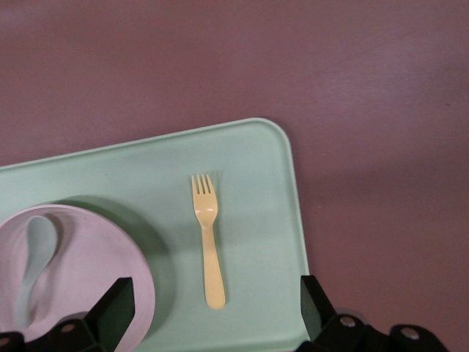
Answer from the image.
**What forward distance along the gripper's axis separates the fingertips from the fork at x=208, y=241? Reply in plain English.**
Estimated 5.7 inches.

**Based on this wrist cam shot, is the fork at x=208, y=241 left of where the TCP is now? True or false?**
true

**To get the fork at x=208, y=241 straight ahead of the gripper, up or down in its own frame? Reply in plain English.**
The gripper should go down.

